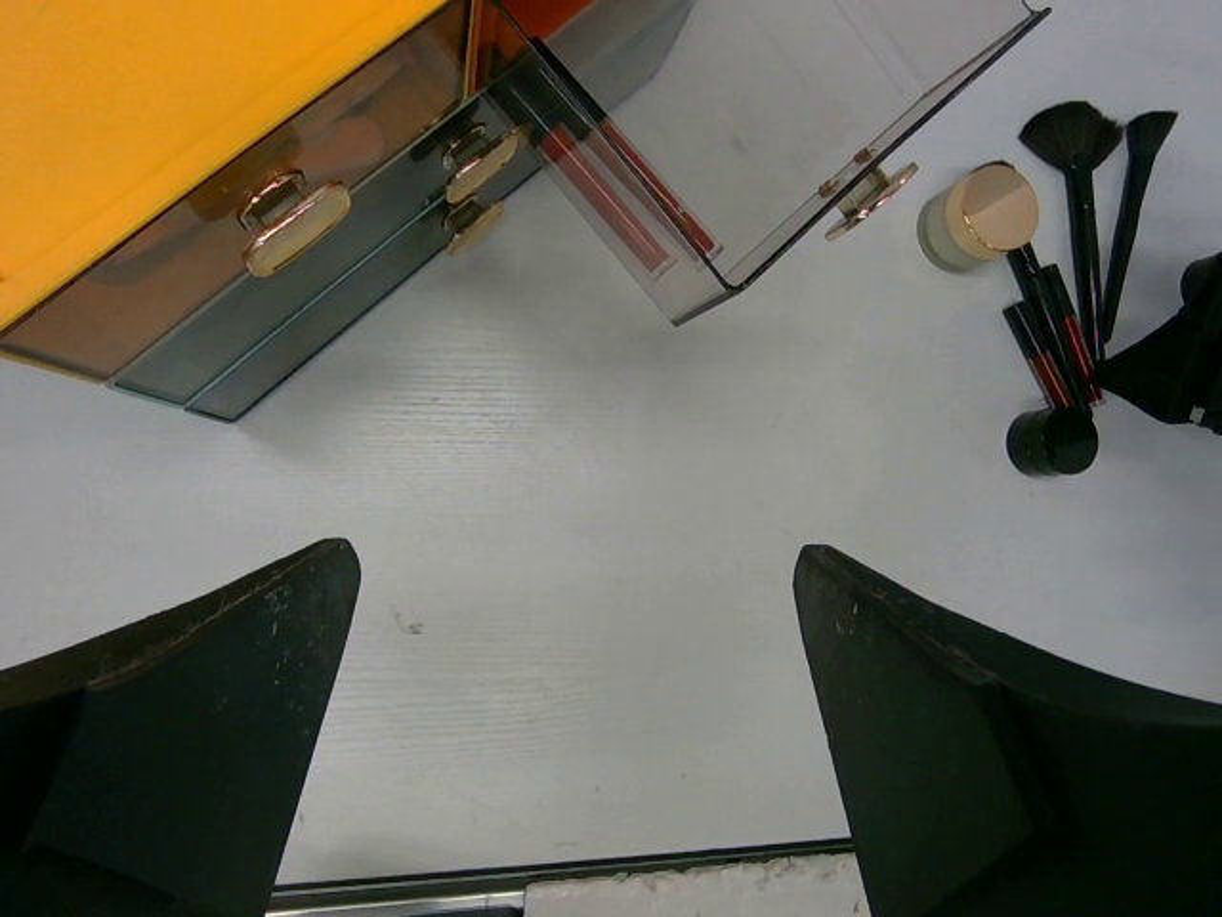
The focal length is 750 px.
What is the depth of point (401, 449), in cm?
42.4
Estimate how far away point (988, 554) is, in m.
0.50
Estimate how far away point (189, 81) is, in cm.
19.1
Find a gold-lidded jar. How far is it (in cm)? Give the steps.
Pixel: (982, 218)
Opposite edges: (958, 183), (999, 258)
Apparent size = sqrt((999 - 958)**2 + (258 - 183)**2) = 85 px
True size ~ 5.3 cm
Depth = focal length * true size / apparent size = 750 * 5.3 / 85 = 46.8 cm
